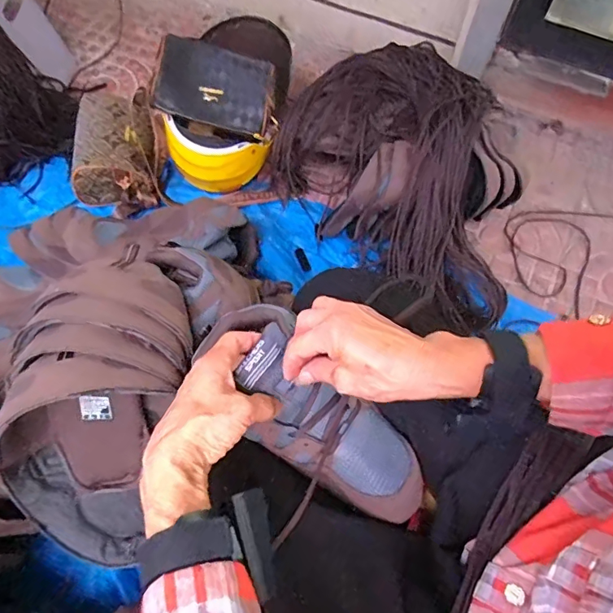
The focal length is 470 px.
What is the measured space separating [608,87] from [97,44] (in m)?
1.301

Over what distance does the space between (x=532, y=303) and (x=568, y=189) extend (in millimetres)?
318

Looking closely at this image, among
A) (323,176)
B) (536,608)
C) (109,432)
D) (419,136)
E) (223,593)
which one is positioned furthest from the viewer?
(323,176)

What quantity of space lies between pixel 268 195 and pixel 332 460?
2.325 ft

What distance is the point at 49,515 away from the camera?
1.501 ft

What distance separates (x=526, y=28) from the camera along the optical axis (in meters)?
1.125

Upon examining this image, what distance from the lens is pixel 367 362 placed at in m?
0.323

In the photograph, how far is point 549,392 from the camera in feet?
1.015

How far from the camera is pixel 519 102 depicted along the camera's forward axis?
1139 millimetres

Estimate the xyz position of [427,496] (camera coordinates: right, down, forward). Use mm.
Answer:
(104, 163, 404)

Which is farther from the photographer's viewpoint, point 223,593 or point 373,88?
point 373,88

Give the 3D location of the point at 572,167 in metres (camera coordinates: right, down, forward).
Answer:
(0.605, -0.315, 1.066)

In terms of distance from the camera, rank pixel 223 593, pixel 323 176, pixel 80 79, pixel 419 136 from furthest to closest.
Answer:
1. pixel 80 79
2. pixel 323 176
3. pixel 419 136
4. pixel 223 593

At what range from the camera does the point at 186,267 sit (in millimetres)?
496

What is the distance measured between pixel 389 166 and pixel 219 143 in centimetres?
31.3

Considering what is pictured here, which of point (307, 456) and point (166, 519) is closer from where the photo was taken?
point (166, 519)

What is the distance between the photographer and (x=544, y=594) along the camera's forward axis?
0.281m

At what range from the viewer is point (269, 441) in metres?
0.408

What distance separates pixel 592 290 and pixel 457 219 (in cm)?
32.8

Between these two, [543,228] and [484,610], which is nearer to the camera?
[484,610]

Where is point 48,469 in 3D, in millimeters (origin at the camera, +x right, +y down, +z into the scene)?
(-252, 159, 458)

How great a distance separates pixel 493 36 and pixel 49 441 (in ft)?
4.163

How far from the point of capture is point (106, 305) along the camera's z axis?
407mm
